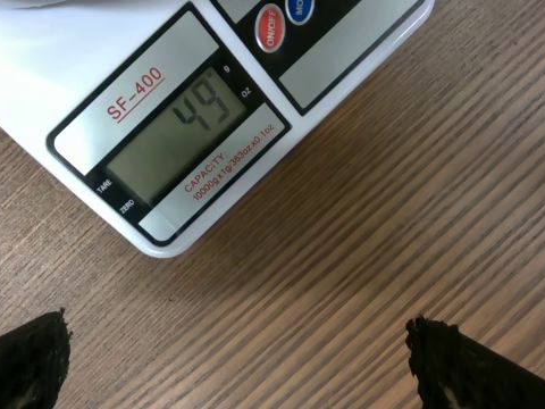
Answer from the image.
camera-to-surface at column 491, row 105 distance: 17 cm
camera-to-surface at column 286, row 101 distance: 14 cm
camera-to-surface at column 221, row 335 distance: 16 cm
